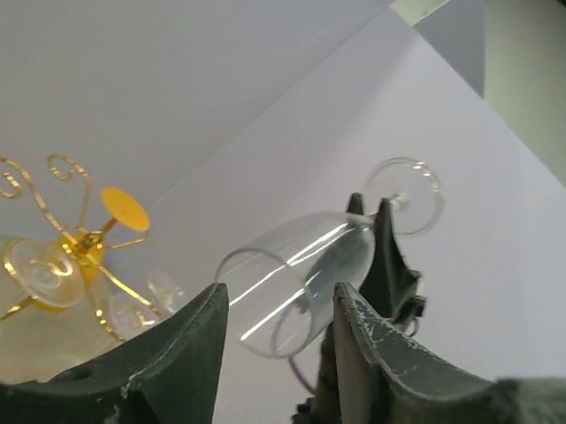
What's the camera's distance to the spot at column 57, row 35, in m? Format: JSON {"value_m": 0.648}
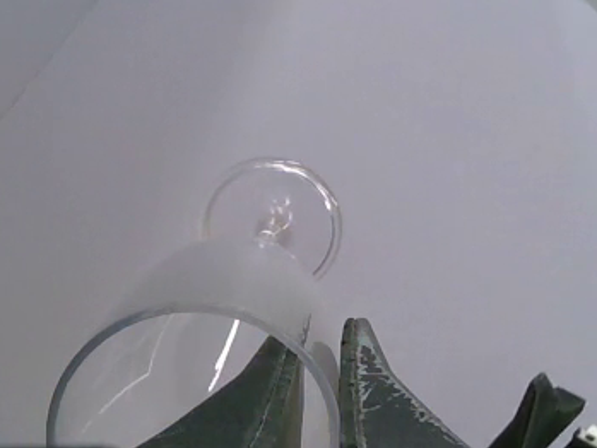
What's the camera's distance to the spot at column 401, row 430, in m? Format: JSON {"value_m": 0.083}
